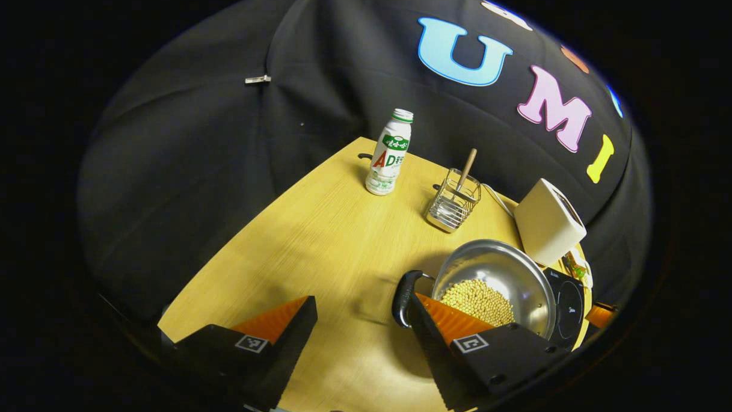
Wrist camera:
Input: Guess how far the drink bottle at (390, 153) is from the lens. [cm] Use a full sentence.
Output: The estimated depth of the drink bottle at (390, 153) from the camera is 33.2 cm.
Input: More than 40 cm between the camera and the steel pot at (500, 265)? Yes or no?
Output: no
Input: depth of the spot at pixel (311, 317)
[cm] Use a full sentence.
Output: The depth of the spot at pixel (311, 317) is 11.8 cm.
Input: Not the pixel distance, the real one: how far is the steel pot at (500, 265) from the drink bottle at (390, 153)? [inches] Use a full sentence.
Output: As the crow flies, the steel pot at (500, 265) to the drink bottle at (390, 153) is 12.2 in.
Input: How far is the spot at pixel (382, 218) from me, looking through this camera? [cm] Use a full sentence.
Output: The estimated depth of the spot at pixel (382, 218) from the camera is 34.9 cm.
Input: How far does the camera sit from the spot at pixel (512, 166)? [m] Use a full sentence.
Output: The z-distance from the camera to the spot at pixel (512, 166) is 0.581 m.
